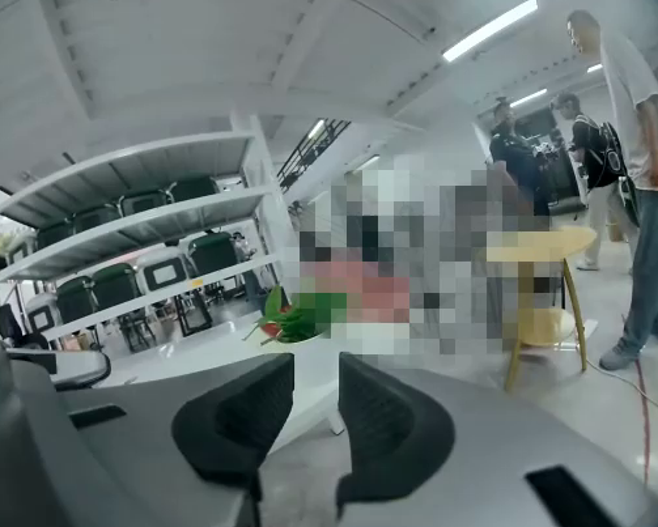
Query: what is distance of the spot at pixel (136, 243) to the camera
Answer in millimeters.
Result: 1058 millimeters
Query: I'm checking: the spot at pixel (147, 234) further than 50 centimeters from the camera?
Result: Yep
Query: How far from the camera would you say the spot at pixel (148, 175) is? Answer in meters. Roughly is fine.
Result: 1.01 meters
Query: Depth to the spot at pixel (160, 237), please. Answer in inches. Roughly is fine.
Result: 47 inches
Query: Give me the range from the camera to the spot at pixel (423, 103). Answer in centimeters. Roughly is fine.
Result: 290 centimeters
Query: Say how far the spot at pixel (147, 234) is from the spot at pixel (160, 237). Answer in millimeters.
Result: 171 millimeters
